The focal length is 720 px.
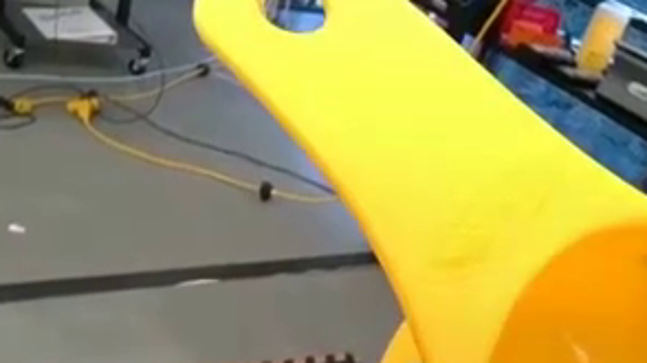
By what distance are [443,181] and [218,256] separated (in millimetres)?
2126

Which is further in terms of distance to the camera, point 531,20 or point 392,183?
point 531,20

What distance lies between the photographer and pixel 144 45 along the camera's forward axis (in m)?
3.315

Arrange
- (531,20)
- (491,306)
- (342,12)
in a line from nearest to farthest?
(491,306)
(342,12)
(531,20)

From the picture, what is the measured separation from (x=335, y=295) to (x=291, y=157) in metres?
0.945

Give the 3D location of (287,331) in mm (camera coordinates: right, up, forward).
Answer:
(-98, -417, 1962)

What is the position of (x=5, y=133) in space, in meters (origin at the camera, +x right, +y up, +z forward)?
(-1.048, 0.151, 2.486)

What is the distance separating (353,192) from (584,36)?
237.1 cm

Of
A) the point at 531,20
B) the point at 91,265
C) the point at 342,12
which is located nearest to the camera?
the point at 342,12

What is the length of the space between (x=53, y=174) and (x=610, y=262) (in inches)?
94.04

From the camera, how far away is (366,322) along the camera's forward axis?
212.3 centimetres

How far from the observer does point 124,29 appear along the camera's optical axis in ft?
10.867

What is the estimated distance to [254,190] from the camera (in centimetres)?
265.4

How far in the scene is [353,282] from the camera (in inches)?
90.49

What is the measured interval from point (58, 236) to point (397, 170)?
208.0 cm

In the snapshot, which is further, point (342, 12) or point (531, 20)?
point (531, 20)

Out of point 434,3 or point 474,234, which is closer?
point 474,234

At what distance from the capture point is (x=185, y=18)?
4.181m

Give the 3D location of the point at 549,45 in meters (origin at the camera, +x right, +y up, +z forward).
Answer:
(0.748, 0.446, 2.366)

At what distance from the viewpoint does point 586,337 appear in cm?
13.1

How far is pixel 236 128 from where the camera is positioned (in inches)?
121.55

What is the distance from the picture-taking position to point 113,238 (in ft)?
6.940

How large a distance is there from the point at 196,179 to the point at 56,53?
3.027 feet
